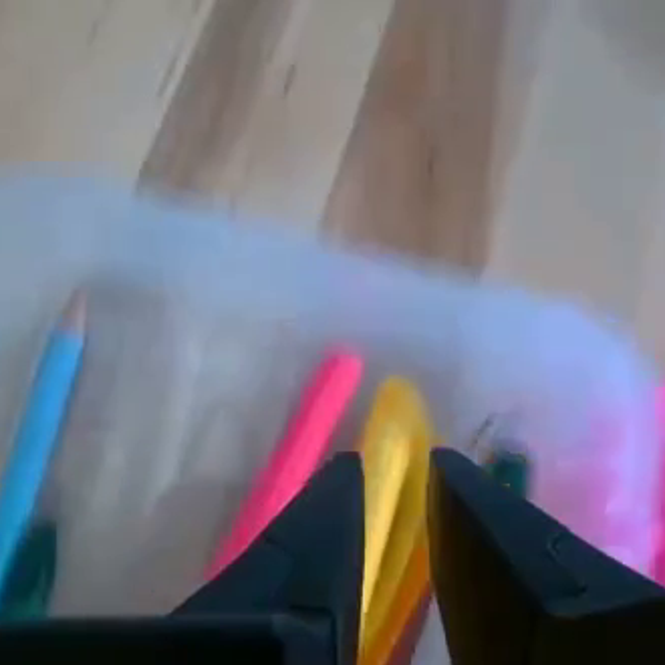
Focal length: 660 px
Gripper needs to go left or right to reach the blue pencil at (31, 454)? Easy: left.
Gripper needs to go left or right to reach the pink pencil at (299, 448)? Easy: left.
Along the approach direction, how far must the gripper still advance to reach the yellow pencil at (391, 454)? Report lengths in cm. It's 2.4 cm.
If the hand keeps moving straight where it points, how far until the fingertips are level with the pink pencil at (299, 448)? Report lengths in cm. The pink pencil at (299, 448): 2.4 cm.
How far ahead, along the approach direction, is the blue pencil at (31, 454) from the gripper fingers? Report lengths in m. About 0.019 m, forward only.
